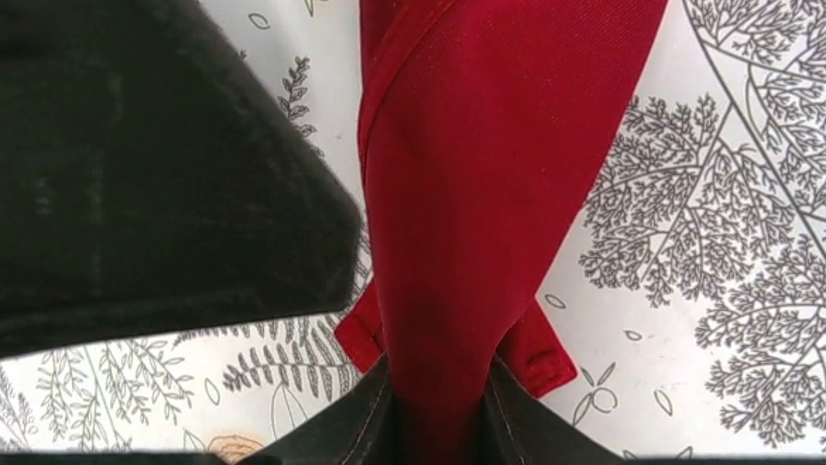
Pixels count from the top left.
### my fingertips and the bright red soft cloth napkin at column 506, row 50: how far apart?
8.1 cm

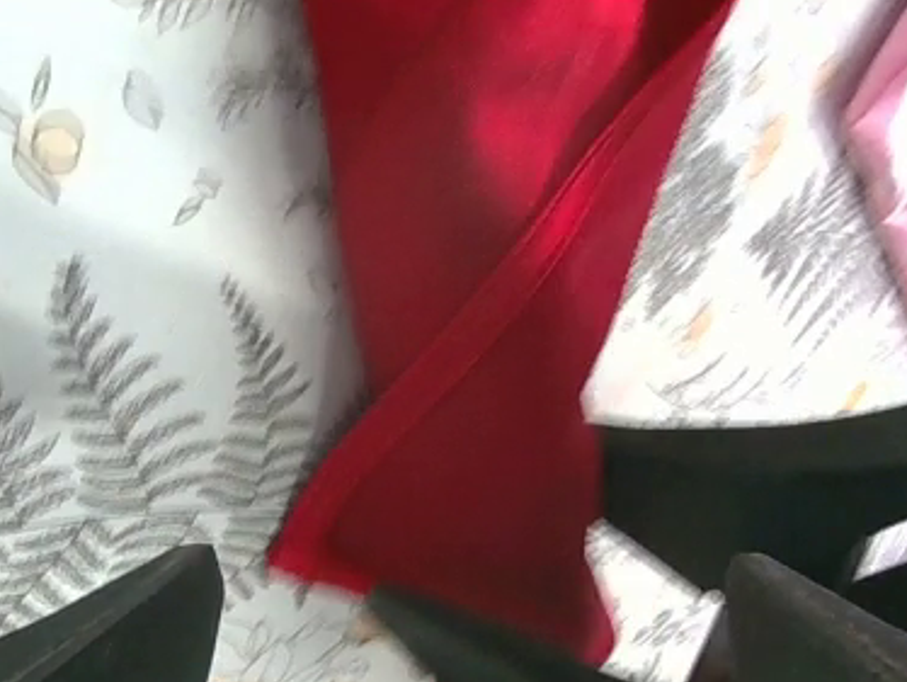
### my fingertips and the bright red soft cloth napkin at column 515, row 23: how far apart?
8.8 cm

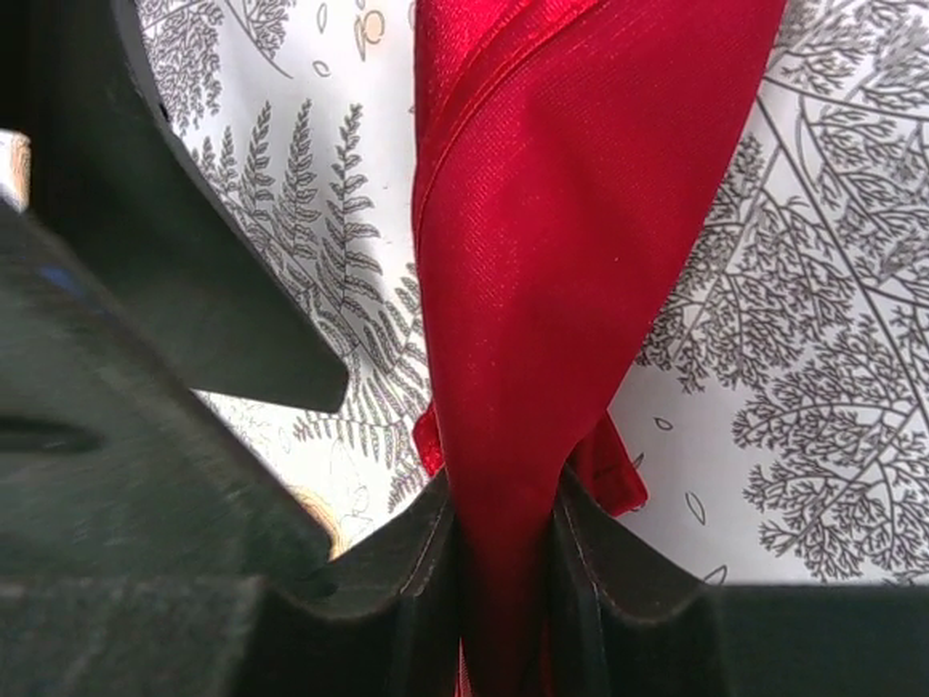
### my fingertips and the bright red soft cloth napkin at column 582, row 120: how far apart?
8.2 cm

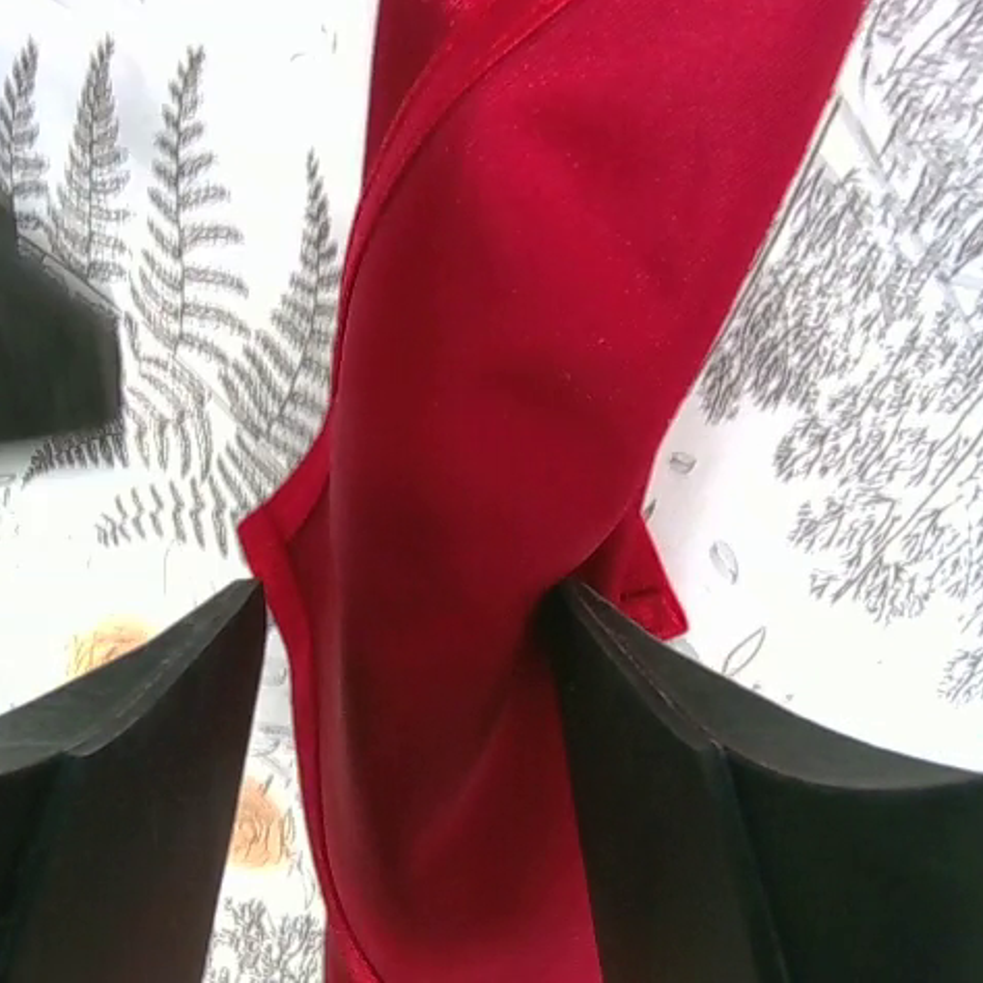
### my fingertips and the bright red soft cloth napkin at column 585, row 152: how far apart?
8.0 cm

